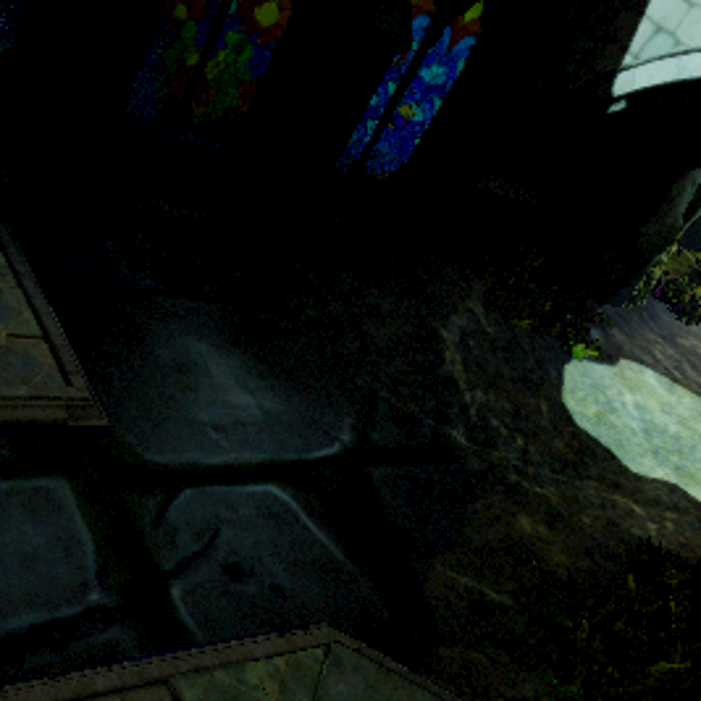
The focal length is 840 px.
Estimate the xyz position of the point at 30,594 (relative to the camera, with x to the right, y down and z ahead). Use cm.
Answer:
(-255, 192, 622)

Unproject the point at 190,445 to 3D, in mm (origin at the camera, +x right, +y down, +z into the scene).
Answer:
(-1713, 1007, 8779)

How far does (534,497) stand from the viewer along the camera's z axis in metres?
11.5

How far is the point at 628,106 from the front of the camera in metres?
13.1

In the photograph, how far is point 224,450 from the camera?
9.03 meters

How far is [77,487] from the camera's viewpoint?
7.45m

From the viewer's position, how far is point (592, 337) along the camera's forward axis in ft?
55.3

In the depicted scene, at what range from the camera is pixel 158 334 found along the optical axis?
1013cm

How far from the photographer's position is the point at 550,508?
37.6ft

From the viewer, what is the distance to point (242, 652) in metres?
6.47

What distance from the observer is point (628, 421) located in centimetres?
1478
